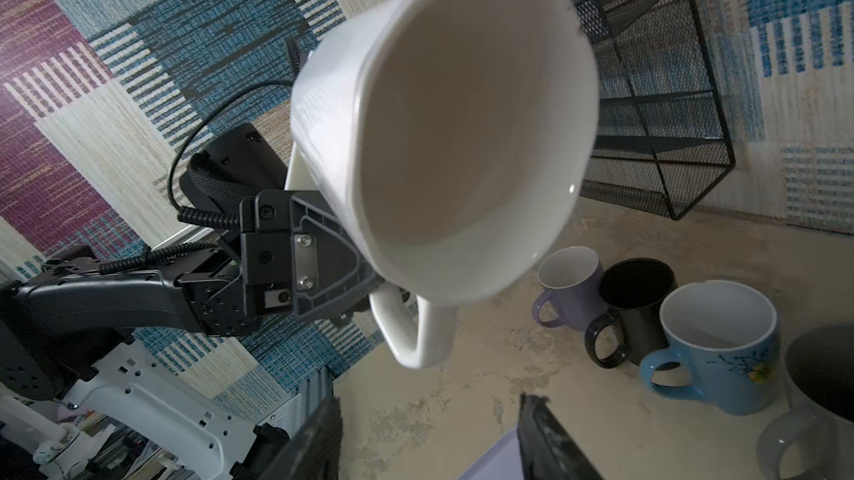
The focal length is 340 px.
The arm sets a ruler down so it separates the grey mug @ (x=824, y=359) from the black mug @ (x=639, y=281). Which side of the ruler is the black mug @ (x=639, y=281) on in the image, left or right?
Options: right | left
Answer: left
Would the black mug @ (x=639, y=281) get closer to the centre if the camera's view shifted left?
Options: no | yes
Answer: no
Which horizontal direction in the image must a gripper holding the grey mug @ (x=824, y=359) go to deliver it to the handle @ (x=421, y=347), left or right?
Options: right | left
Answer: left
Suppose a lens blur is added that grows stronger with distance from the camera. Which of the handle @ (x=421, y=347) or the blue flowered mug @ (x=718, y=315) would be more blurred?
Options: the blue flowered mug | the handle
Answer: the blue flowered mug
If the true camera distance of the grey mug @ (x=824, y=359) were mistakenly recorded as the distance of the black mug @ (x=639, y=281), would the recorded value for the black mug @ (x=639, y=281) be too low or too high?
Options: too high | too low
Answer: too low
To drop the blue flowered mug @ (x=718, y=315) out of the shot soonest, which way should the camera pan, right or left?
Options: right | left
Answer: left
